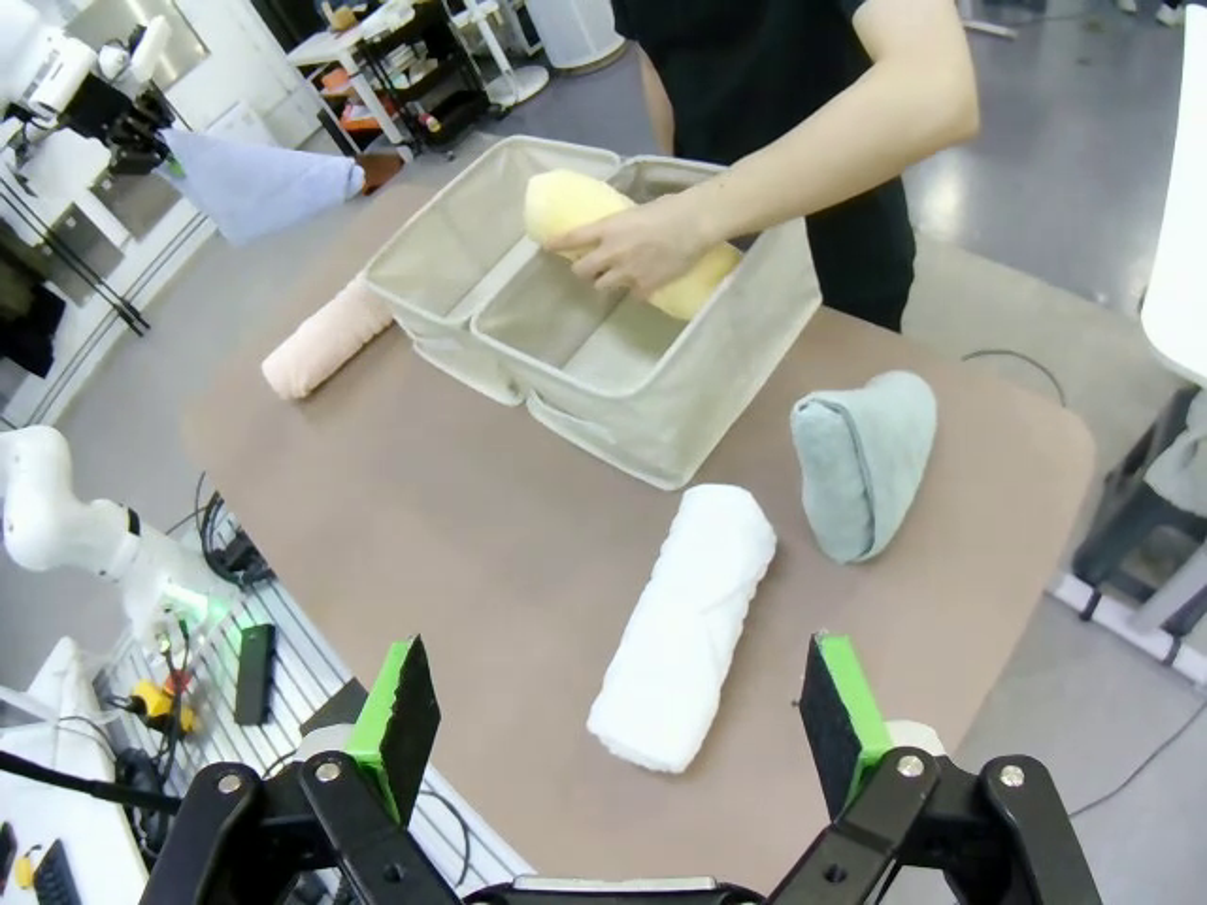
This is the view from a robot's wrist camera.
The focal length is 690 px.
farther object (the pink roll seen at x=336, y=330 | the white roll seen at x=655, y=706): The pink roll.
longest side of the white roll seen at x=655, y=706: 8.6 inches.
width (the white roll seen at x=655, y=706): 3.1 inches.
